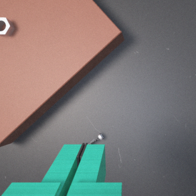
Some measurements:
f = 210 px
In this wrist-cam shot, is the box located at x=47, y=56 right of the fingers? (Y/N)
N.
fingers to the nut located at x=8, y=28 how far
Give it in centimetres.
roughly 16.0cm
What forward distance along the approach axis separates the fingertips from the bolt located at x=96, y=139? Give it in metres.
0.101m along the approach axis.
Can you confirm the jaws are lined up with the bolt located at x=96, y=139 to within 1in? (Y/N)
N.
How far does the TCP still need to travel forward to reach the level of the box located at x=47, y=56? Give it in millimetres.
105mm ahead.
